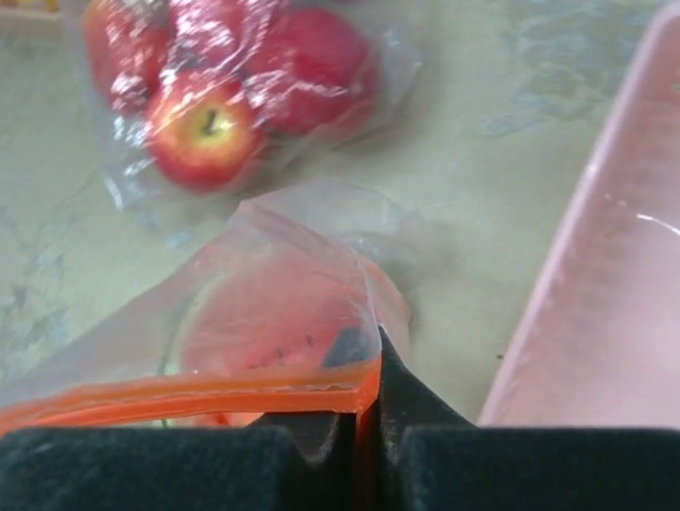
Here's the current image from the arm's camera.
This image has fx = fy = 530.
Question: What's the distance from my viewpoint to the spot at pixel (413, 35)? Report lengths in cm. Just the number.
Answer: 35.8

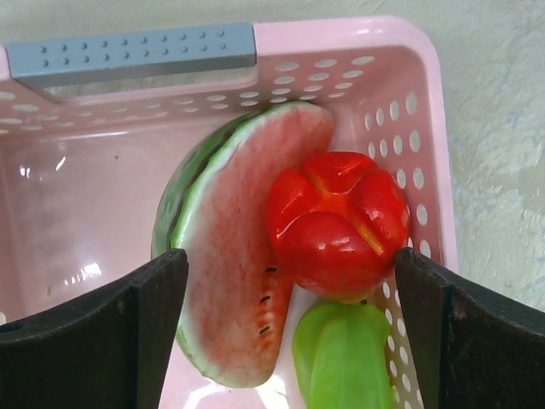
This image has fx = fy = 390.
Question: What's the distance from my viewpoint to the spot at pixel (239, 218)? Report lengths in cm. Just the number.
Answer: 16.6

